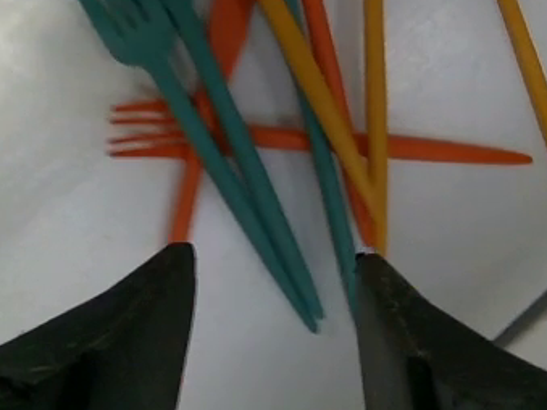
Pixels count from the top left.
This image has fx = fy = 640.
From where this photo was taken, how far away is the point at column 373, row 63, in centimetres? Round it.
23 centimetres.

Give me the range from the camera to the point at column 457, row 365. (in centimetres) Round it.
8 centimetres.

Can you tell how far the teal fork located at column 128, row 21 is from the camera, in centimetres? Round it.
20 centimetres.

Depth of the point at column 365, row 221 from the viewer, in centimetres? Round it.
25 centimetres.

Tell me how far into the scene the point at column 236, row 209 sits, measured from the camera. (in centimetres) Round it.
23 centimetres.

Please report the distance between the lens and the point at column 241, row 87. (in centimetres) Round it.
23 centimetres.

how far away is the point at column 465, row 144 from the camera in this shot
(in centimetres) Round it.
26 centimetres.

